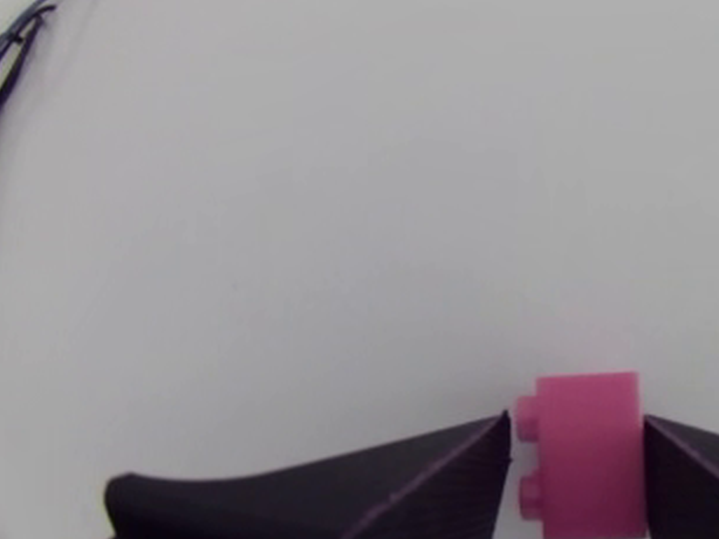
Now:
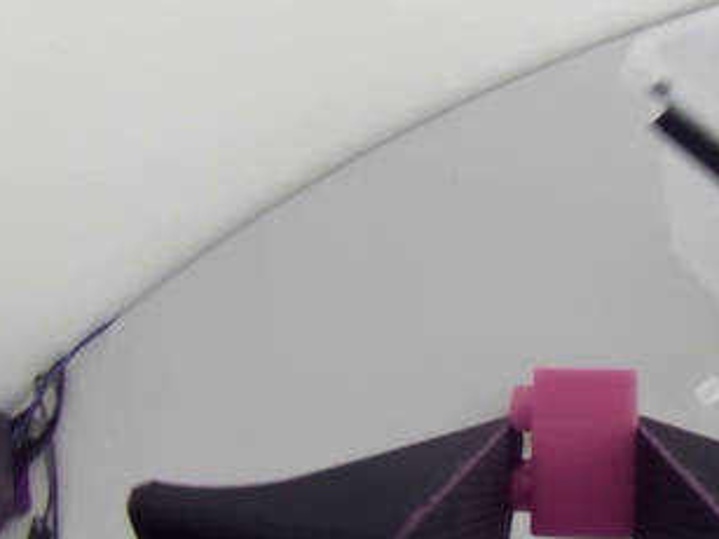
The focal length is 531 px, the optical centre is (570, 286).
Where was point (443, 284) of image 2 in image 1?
out of view
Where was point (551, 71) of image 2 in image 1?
out of view
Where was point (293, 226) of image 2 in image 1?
out of view
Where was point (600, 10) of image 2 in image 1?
out of view
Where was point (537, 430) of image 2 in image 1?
on the gripper
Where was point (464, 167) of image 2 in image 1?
out of view
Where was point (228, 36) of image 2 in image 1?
out of view
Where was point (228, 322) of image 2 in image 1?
out of view
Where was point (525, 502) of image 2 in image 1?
on the gripper
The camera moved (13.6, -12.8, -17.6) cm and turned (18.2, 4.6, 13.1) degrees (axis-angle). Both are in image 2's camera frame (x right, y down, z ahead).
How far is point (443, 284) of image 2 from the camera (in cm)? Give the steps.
Match in image 1: out of view, so can't triangulate
Estimated depth ≈ 40.2 cm
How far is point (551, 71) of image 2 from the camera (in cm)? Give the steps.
Match in image 1: out of view, so can't triangulate
Estimated depth ≈ 53.5 cm
